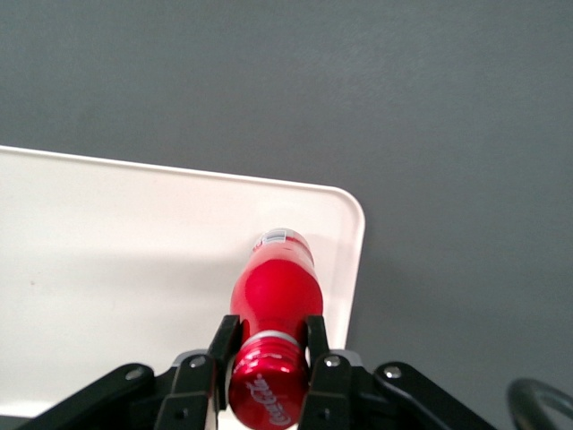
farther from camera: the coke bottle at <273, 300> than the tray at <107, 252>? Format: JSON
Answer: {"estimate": false}
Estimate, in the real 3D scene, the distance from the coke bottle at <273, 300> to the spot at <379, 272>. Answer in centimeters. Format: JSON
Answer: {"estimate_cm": 21.1}
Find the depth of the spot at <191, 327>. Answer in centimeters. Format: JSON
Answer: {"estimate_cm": 33.9}
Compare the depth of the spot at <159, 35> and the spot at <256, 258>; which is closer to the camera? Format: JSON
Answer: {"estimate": "spot at <256, 258>"}
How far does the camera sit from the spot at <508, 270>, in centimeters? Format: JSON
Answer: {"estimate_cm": 34.1}
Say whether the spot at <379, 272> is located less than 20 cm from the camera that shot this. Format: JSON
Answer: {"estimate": false}
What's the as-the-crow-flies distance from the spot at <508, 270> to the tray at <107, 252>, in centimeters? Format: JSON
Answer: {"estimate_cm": 39.0}
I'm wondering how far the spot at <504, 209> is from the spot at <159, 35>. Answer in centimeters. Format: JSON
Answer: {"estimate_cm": 35.3}
